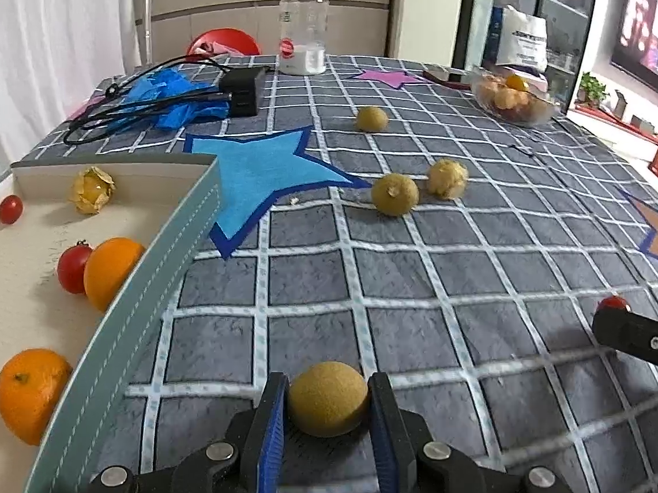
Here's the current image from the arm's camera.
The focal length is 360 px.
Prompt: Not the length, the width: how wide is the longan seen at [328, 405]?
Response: ~0.025 m

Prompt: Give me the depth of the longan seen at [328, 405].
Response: ~0.105 m

